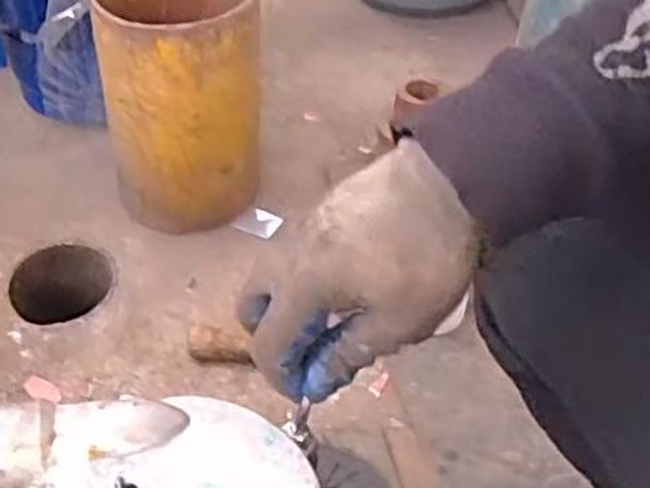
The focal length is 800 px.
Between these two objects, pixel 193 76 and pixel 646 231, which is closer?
pixel 646 231

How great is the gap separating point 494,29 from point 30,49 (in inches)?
32.88

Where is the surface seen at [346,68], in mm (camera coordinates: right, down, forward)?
(34, -307, 1409)

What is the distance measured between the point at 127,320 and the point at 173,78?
32.1cm

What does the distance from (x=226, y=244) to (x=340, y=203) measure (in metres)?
0.749

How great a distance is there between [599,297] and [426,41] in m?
1.047

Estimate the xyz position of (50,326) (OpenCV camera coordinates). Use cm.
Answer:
(-36.2, 11.0, 102.1)

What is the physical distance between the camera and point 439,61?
4.556 feet

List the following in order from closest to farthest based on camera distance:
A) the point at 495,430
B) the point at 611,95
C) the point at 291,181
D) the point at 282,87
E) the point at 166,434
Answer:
the point at 611,95, the point at 166,434, the point at 495,430, the point at 291,181, the point at 282,87

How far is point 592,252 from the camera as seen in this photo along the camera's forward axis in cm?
50.0

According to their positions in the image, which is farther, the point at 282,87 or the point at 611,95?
the point at 282,87

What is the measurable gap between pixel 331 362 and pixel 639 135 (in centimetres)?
18.2

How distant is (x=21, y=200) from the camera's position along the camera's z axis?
1.194 m

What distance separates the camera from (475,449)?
92.1cm

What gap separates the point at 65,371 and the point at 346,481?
376 mm

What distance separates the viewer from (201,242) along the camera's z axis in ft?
3.741

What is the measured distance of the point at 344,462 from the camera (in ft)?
2.923

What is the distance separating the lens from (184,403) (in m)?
0.438

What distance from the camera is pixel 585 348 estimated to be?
1.634 ft

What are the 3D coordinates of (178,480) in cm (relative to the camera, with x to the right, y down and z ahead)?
(-7.5, 12.1, 40.4)

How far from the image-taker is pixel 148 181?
1.067 metres

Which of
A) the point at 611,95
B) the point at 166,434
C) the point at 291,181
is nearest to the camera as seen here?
the point at 611,95

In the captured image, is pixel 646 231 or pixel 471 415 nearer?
pixel 646 231
